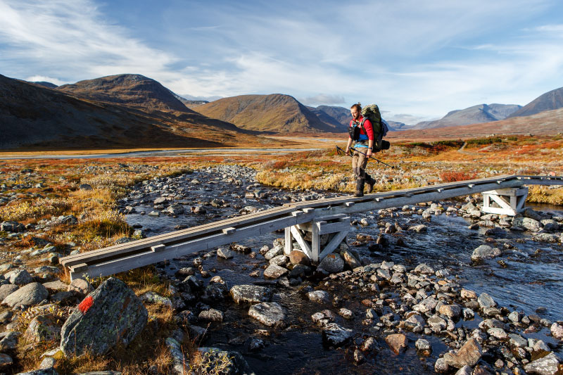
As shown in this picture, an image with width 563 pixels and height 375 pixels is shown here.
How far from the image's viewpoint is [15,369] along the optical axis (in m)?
4.11

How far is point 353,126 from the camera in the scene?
32.9 ft

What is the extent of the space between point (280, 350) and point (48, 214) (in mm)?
12995

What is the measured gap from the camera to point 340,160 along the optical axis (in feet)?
159

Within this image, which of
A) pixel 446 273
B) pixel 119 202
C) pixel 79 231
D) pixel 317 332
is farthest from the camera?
pixel 119 202

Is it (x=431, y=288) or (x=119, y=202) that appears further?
(x=119, y=202)

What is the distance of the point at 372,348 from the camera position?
605 centimetres

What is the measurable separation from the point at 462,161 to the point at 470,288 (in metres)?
39.7

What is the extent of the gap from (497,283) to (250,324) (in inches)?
279

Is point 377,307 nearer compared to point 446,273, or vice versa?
point 377,307

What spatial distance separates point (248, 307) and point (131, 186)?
23.7 metres

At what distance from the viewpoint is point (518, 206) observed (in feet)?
53.5

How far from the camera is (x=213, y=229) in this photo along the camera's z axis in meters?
8.30

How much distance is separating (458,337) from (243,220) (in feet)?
19.0

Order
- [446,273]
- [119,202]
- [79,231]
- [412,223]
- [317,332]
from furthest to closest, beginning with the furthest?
[119,202]
[412,223]
[79,231]
[446,273]
[317,332]

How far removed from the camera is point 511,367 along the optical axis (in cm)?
546

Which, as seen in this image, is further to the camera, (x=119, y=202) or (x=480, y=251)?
(x=119, y=202)

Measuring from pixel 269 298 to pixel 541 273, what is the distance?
8.34m

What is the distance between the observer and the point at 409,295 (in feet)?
25.9

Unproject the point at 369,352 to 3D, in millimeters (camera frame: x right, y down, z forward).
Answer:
(1706, 3194, 5980)

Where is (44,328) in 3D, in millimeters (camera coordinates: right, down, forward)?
(-3644, 2166, 4766)

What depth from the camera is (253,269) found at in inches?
390

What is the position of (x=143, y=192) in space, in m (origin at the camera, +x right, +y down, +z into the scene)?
(-10.70, 0.38, 24.08)
